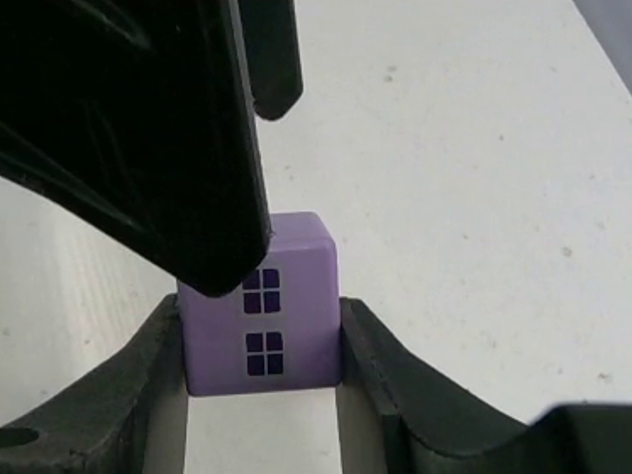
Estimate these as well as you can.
* **the point at <415, 329> distance to camera:** 42 centimetres
* **range to the point at <148, 248>:** 9 centimetres
* **distance camera to the point at <317, 90>:** 48 centimetres
* **greater camera distance (the point at <453, 249>, the point at <475, 65>):** The point at <475, 65>
* **the point at <468, 207> vs the point at <360, 364> nearer camera:** The point at <360, 364>
